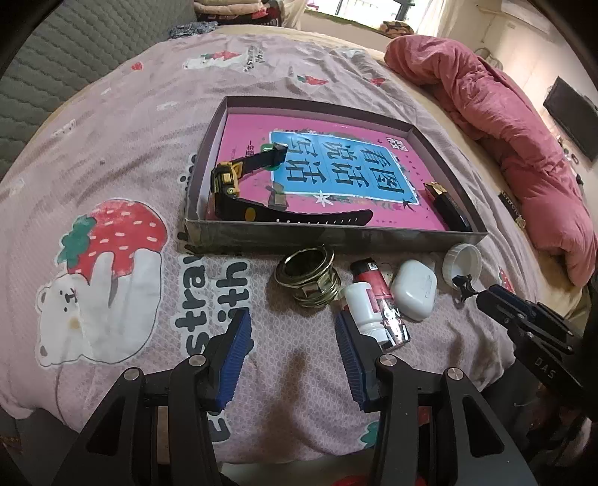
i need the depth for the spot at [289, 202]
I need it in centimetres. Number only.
20.4
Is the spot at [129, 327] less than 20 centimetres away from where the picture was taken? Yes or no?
yes
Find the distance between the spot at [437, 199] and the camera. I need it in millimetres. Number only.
235
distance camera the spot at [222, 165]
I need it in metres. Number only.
0.155
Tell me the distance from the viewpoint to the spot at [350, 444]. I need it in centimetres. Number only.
13.5
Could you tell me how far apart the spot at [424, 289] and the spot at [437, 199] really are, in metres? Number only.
0.126
